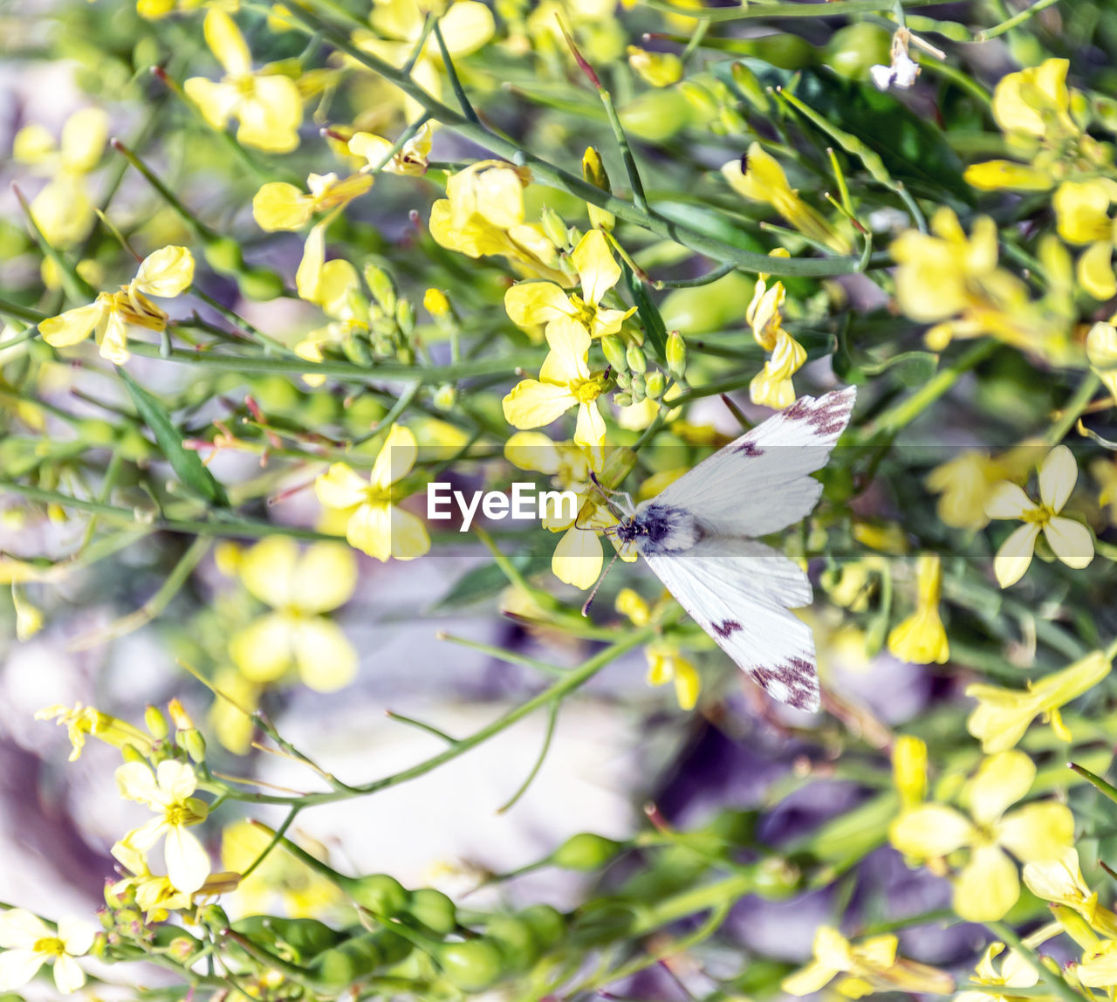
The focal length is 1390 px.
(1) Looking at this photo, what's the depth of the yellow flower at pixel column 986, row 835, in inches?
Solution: It's roughly 6.5in from the lens.
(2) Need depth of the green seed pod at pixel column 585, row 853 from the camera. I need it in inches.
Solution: Around 7.5in.
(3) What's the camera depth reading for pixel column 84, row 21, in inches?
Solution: Depth: 8.4in.
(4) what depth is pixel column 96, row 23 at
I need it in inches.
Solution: Around 8.5in.
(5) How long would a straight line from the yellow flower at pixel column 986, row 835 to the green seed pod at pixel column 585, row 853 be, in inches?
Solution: Close to 2.1in.
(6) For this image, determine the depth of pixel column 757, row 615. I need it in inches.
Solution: Pixel column 757, row 615 sits about 6.2in away.
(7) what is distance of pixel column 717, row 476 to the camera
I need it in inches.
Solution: Maybe 6.3in.
